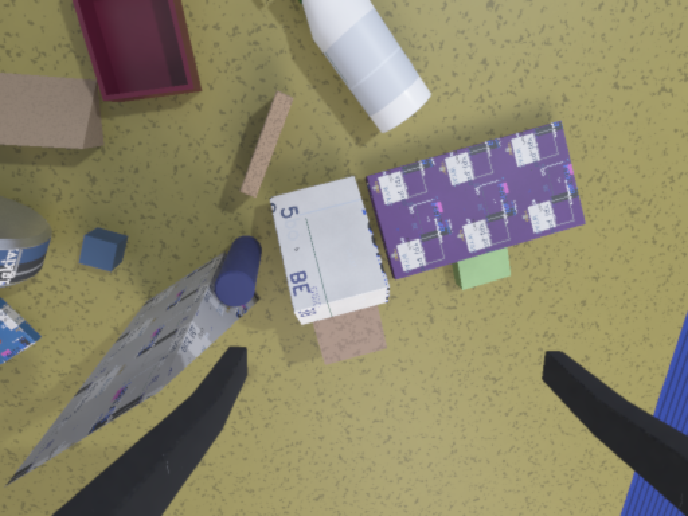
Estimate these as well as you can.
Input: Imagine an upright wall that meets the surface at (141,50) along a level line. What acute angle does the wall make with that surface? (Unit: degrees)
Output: Approx. 90 deg.
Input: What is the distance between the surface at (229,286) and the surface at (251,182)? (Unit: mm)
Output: Approx. 74 millimeters.
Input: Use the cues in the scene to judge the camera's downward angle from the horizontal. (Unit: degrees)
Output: Approx. 70 deg.
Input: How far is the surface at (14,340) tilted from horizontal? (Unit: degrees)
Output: Approx. 0 deg.
